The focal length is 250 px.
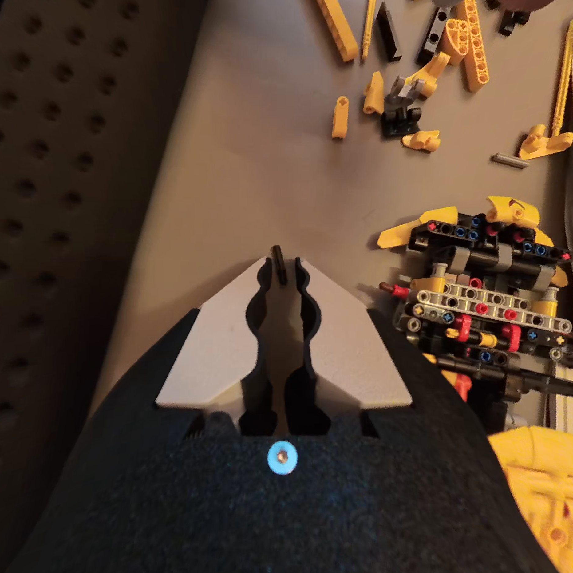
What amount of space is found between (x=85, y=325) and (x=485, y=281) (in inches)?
9.03

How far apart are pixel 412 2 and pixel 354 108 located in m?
0.086

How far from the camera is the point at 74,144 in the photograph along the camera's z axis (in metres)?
0.129

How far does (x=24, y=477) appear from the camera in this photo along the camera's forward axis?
4.80 inches

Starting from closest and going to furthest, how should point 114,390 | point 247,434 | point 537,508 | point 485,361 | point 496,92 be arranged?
point 114,390 < point 537,508 < point 485,361 < point 247,434 < point 496,92

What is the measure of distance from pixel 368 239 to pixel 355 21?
5.78 inches

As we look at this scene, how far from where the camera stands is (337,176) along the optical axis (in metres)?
0.160

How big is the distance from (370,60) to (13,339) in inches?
10.39

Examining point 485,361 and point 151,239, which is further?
point 151,239

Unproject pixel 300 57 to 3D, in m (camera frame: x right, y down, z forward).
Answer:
(0.009, -0.150, 0.162)

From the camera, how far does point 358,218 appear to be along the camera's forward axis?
0.160m

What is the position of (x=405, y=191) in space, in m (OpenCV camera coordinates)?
(0.078, -0.062, 0.162)

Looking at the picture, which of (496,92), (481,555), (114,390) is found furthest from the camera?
(496,92)

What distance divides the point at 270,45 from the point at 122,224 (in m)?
0.148

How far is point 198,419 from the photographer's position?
0.200ft

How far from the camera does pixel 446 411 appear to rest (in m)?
0.061

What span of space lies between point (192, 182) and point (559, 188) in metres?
0.245

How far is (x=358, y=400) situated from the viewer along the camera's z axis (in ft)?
0.209

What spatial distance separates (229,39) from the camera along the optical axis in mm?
159

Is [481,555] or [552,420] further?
[552,420]

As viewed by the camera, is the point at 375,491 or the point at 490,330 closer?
the point at 375,491

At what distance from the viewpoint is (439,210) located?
0.147 meters

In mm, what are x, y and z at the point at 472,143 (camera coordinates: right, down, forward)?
(125, -96, 167)
